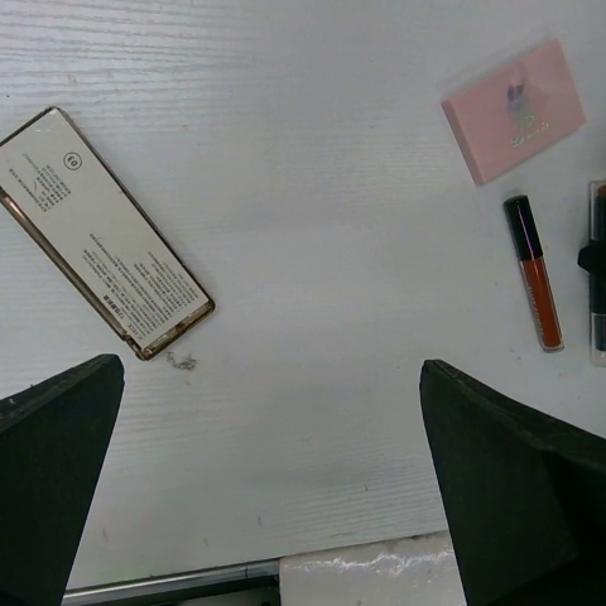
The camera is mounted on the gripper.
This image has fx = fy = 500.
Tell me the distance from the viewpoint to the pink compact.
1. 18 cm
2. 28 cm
2. 28 cm
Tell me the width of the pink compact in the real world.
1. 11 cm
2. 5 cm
2. 5 cm
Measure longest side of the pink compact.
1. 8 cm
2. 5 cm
1. 8 cm
